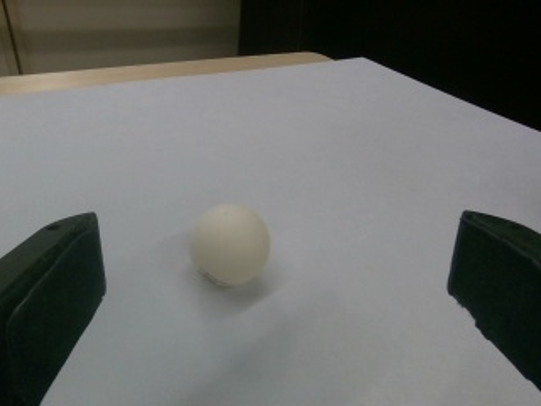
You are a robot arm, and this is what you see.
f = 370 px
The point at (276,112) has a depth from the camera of 35.9 centimetres.
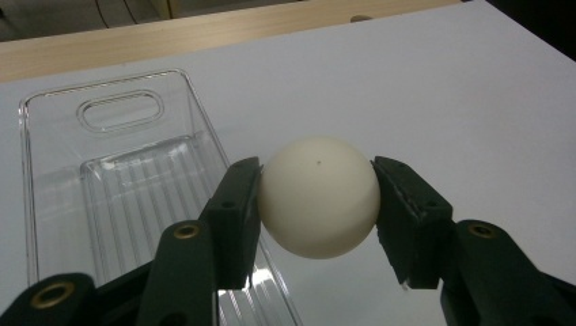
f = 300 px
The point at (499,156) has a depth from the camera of 31.5 centimetres.
